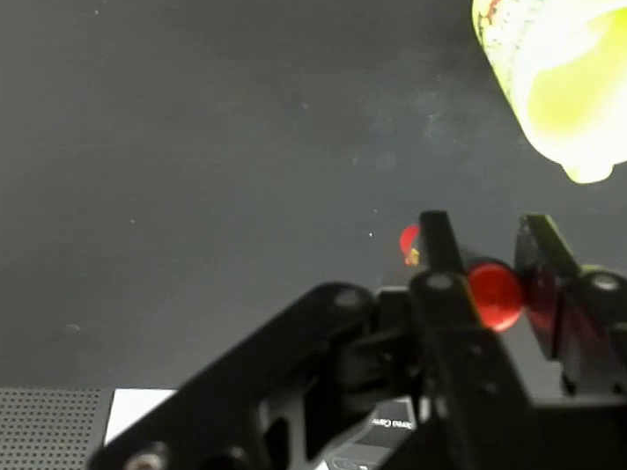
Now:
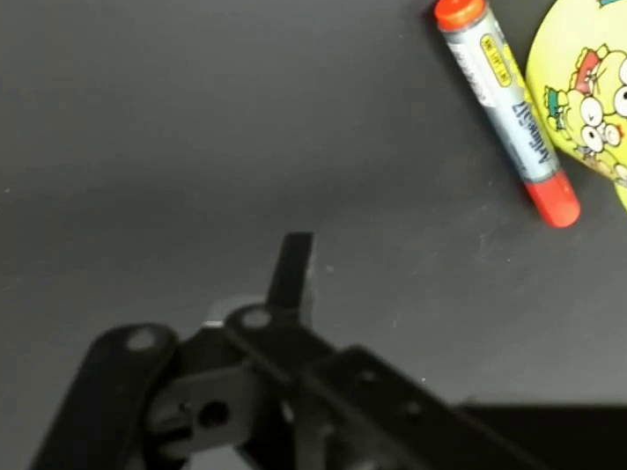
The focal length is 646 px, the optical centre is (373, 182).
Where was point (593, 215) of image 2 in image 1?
hidden
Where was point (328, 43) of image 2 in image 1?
out of view
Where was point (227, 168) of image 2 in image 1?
[237, 20]
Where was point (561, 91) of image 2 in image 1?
[482, 17]
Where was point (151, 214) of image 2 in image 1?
[186, 39]
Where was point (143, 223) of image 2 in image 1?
[181, 43]
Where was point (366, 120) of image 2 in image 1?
[339, 8]
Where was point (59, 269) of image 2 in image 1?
[130, 59]
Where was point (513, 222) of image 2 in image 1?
[460, 112]
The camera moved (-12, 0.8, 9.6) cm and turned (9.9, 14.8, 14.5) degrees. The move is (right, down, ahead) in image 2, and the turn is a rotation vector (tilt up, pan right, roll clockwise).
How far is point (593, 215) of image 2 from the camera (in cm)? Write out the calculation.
Match in image 1: hidden, so can't triangulate
Estimated depth ≈ 33.4 cm
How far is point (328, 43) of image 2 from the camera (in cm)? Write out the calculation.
Match in image 1: out of view, so can't triangulate
Estimated depth ≈ 22.3 cm
